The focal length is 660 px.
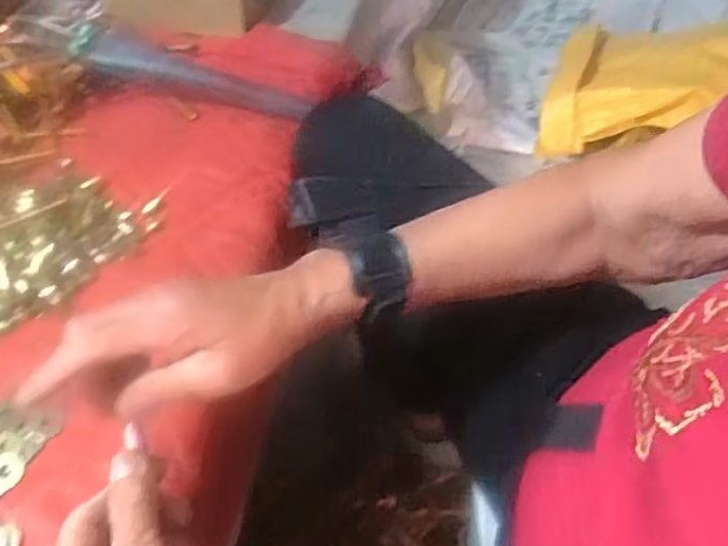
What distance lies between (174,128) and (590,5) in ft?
4.211

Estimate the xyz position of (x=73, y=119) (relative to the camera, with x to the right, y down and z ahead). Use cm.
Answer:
(-28.9, -15.3, 63.6)

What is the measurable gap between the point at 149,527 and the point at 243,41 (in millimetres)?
562

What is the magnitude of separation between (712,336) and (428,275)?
146 millimetres

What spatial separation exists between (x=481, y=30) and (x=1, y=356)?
1433mm

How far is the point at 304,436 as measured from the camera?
809 millimetres

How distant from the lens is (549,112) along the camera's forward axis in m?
1.219

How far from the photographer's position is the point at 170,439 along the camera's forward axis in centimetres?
43.3

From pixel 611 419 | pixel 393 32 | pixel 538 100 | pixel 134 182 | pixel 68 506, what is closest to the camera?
pixel 611 419

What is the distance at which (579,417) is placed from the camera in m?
0.392

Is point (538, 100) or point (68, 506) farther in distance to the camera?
point (538, 100)

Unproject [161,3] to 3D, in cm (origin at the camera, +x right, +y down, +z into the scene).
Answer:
(-24.8, -33.0, 77.2)

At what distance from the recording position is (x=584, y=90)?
114.9 cm

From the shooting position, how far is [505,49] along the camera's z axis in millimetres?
1472

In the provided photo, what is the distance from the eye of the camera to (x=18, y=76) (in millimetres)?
631

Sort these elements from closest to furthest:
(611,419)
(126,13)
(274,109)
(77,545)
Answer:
(77,545) → (611,419) → (274,109) → (126,13)

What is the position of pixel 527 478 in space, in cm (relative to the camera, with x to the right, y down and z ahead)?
(9.3, 11.6, 40.0)

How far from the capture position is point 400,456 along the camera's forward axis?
0.822 meters

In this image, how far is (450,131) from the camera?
1.338 m

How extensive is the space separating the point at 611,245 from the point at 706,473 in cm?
16.4

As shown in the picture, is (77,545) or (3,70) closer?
(77,545)

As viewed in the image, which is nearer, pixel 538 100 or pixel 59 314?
pixel 59 314
